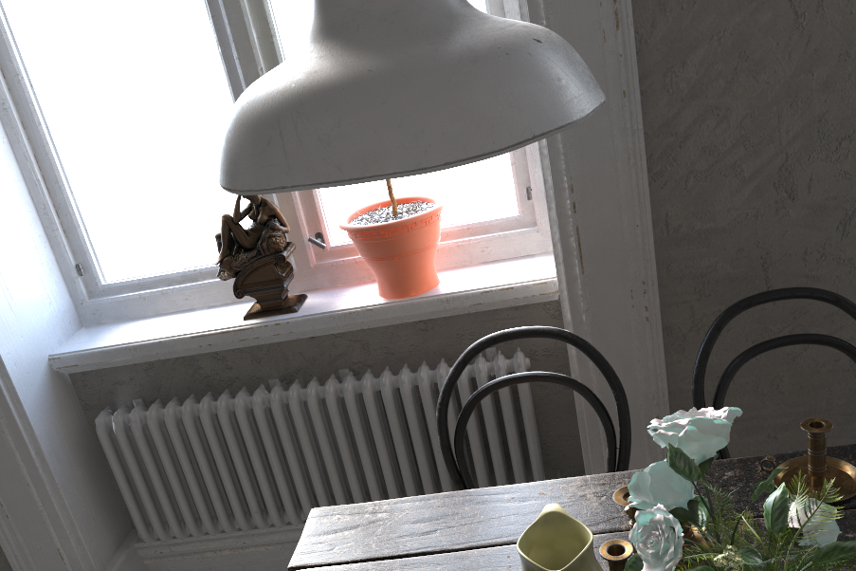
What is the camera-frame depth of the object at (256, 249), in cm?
214.6
